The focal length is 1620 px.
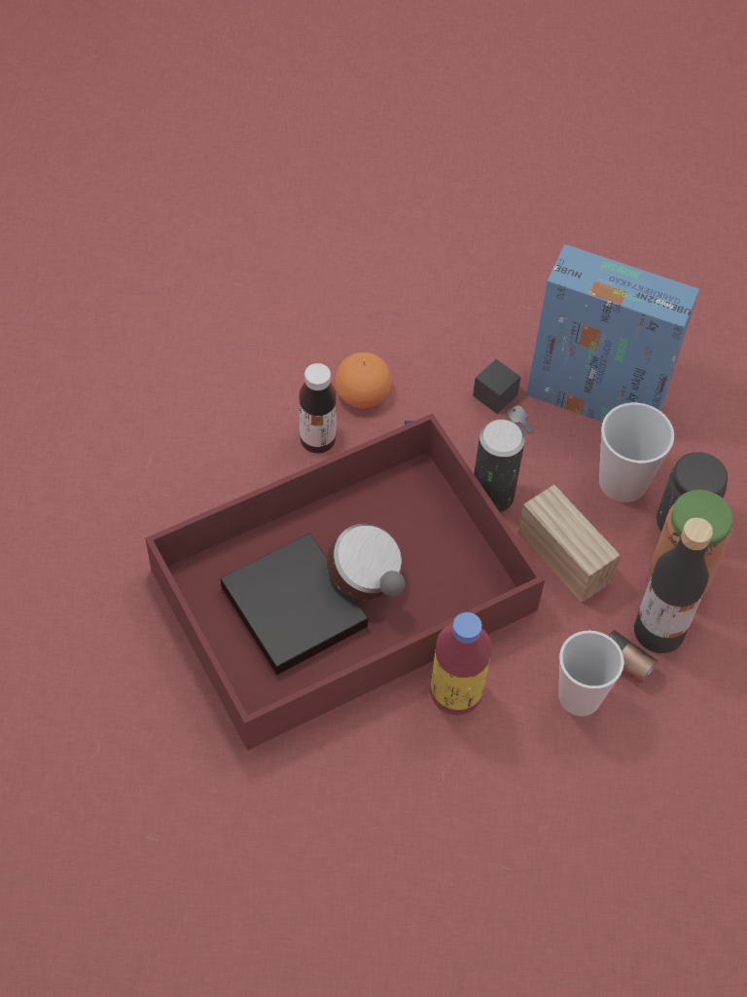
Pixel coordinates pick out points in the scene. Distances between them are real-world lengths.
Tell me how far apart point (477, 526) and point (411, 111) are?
0.70m

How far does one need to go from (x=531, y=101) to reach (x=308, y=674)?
96.9 cm

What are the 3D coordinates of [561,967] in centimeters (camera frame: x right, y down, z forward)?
(19.6, 48.8, 168.8)

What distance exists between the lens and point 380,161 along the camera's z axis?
2279mm

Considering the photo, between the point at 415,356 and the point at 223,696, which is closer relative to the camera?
the point at 223,696

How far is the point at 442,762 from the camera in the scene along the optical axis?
5.921ft

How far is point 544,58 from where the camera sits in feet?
7.86

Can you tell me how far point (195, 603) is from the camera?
1898mm

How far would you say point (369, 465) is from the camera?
1973 mm

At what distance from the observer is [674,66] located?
239.4 centimetres

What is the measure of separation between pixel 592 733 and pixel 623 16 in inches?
46.42

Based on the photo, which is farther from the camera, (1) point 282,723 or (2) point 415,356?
(2) point 415,356

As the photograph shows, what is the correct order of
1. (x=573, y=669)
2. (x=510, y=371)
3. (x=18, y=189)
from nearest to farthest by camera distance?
(x=573, y=669)
(x=510, y=371)
(x=18, y=189)

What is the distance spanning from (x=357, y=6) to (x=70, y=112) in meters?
0.47

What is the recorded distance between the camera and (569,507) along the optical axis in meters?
1.91

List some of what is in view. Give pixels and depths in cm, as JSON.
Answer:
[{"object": "key", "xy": [518, 417], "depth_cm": 205.1}]

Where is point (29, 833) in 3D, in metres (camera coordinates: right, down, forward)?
(-0.371, 0.362, 1.748)

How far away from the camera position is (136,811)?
5.791 ft
